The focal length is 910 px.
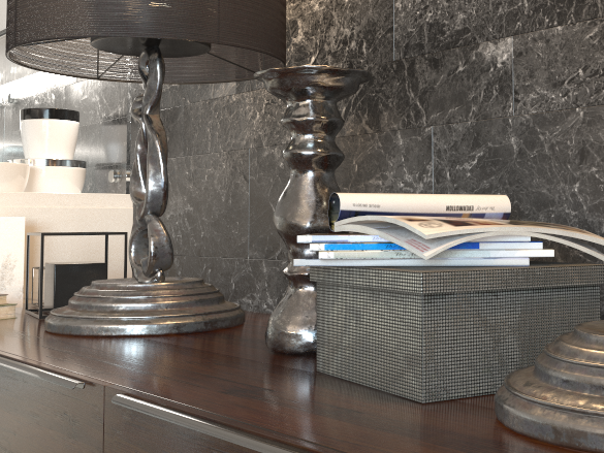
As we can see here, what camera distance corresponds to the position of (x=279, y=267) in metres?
2.23

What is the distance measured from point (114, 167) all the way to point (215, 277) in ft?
2.20

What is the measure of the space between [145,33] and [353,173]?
533 mm

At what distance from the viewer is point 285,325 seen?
1548 mm

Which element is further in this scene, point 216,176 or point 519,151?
point 216,176

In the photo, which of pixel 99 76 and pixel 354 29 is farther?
pixel 99 76

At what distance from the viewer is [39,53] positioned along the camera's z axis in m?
2.17

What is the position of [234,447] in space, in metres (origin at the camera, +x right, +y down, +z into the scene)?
(-0.07, 0.24, 1.02)

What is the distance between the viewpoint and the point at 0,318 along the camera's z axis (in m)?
2.25

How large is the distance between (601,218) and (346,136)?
709 millimetres

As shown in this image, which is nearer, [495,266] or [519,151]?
[495,266]

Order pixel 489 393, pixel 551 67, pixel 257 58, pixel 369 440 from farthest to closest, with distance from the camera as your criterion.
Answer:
pixel 257 58, pixel 551 67, pixel 489 393, pixel 369 440

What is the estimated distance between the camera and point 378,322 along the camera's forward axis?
120 cm

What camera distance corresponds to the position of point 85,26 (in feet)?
5.81

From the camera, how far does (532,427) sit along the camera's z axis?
2.96 ft

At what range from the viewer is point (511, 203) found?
5.28 feet

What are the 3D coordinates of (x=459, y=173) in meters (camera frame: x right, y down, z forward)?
(0.30, -0.10, 1.72)

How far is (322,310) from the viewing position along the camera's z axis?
53.1 inches

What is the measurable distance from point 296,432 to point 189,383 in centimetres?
36

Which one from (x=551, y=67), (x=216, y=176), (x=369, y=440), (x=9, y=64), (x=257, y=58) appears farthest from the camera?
(x=9, y=64)

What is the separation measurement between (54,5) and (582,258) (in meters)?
1.10

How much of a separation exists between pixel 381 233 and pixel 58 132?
1.95 metres

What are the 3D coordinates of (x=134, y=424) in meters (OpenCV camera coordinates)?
(-0.21, 0.25, 1.22)
